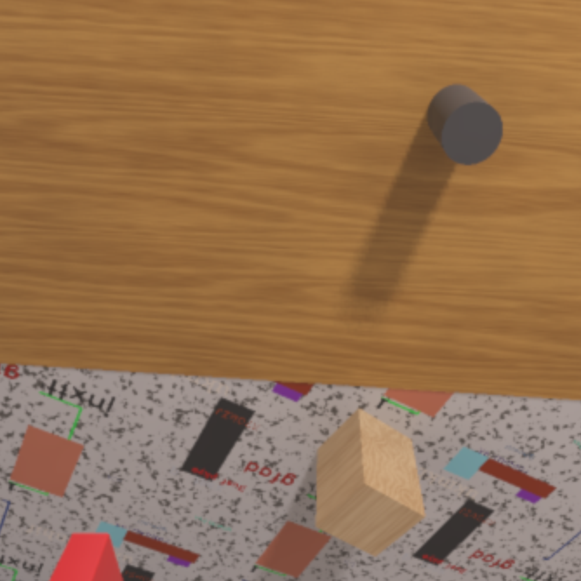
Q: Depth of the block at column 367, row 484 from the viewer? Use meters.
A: 0.285 m
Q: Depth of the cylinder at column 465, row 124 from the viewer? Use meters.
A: 0.224 m
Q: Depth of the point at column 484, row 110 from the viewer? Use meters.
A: 0.221 m
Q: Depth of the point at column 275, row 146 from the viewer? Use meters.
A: 0.271 m
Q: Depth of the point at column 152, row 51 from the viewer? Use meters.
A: 0.256 m
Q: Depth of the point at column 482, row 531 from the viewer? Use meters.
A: 0.382 m
